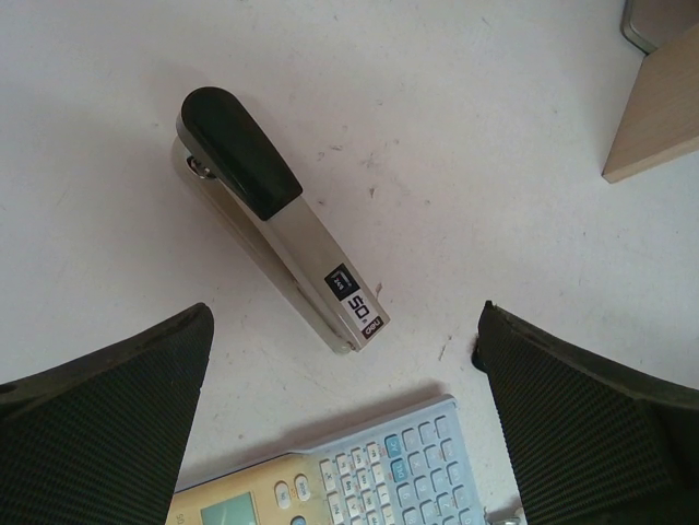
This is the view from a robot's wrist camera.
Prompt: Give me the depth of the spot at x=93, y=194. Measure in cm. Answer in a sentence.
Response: I'd say 21.9 cm.

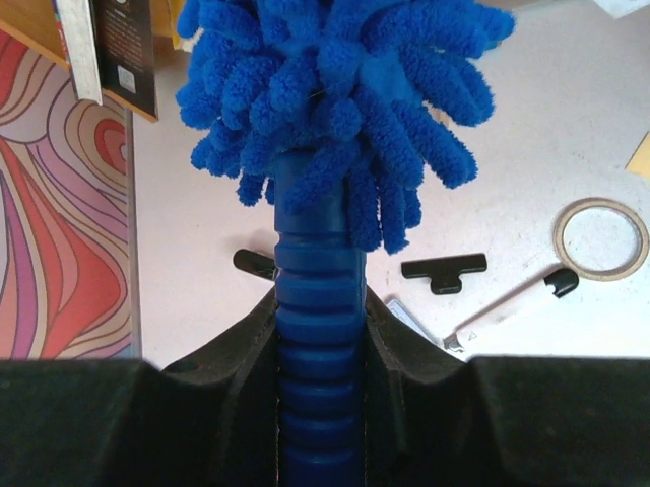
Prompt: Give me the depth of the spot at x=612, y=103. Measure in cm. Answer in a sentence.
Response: I'd say 47.2 cm.

